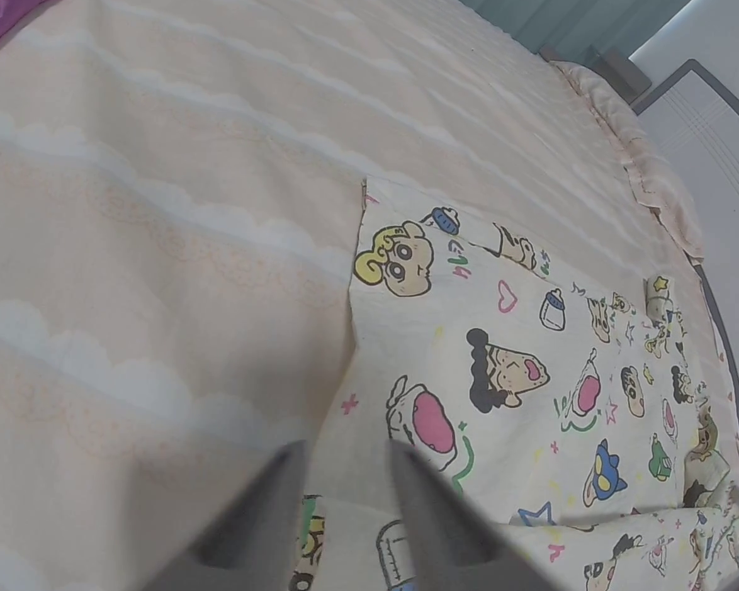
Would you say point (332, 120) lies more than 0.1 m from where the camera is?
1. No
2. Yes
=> 2
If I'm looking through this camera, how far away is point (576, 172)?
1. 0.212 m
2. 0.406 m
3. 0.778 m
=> 2
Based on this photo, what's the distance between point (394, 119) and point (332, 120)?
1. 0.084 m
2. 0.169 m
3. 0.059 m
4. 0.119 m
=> 3
